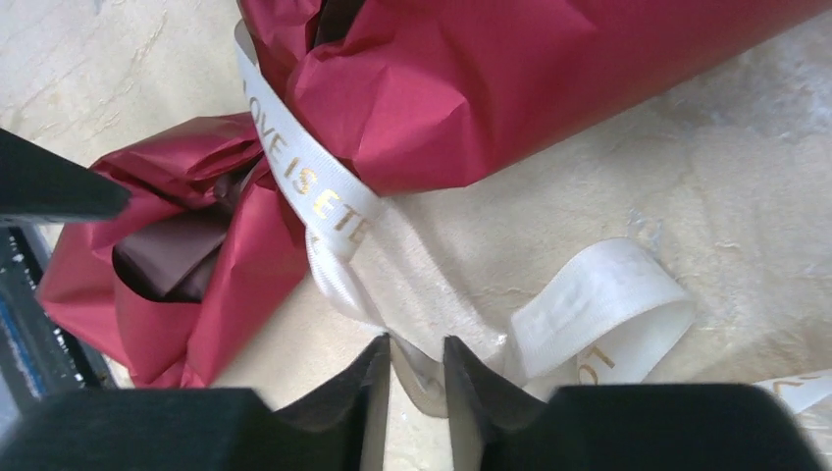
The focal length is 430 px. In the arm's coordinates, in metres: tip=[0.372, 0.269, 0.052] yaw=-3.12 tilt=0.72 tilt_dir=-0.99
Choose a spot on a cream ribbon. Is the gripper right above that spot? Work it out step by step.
Cream ribbon: pixel (607, 318)
Spot straight below the gripper: (416, 345)
Gap right in the image: about 0.059 m
Gap up in the image: about 0.016 m
Image right, in the arm's axes = (cos(yaw), sin(yaw)) = (cos(-3.12), sin(-3.12)) = (-1.000, -0.022)
Image up, in the arm's axes = (-sin(yaw), cos(yaw)) = (0.022, -1.000)
Move = gap right * image right + gap up * image up = 0.059 * (-1.000, -0.022) + 0.016 * (0.022, -1.000) = (-0.059, -0.017) m
Goal = tip + move = (0.372, 0.269) + (-0.059, -0.017) = (0.313, 0.252) m
Length of the move = sqrt((-0.059)^2 + (-0.017)^2) = 0.061 m
Lined up (within 0.02 m)? 0.061 >= 0.02, so no
